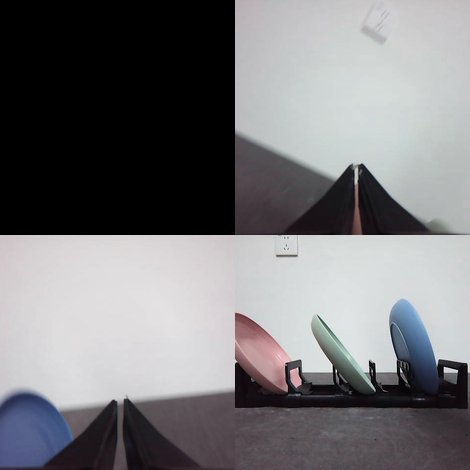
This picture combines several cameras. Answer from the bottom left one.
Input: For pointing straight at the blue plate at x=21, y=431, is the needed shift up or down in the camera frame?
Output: down
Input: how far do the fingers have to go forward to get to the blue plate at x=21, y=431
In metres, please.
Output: 0.175 m
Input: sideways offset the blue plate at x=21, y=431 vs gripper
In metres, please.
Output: 0.150 m to the left
